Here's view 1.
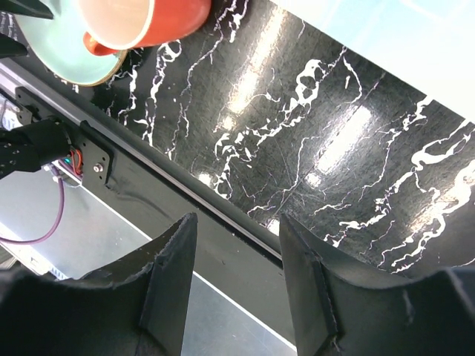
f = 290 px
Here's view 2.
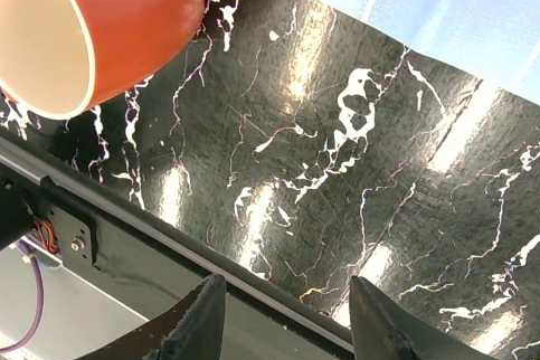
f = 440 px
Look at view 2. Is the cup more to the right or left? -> left
